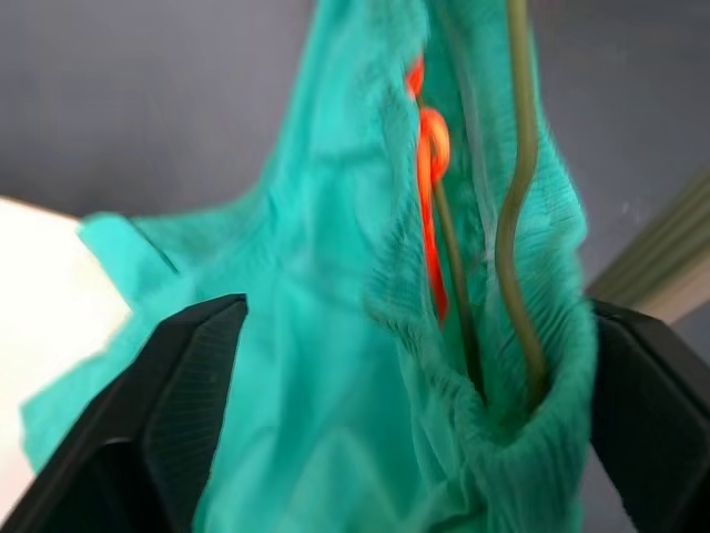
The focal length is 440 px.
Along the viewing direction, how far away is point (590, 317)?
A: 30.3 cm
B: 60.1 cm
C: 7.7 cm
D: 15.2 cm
C: 7.7 cm
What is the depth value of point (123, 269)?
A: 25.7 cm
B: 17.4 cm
A: 25.7 cm
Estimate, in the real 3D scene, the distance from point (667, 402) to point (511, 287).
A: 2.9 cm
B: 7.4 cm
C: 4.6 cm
A: 2.9 cm
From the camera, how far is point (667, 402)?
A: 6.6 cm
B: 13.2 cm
A: 6.6 cm
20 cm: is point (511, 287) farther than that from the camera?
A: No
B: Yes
A: No
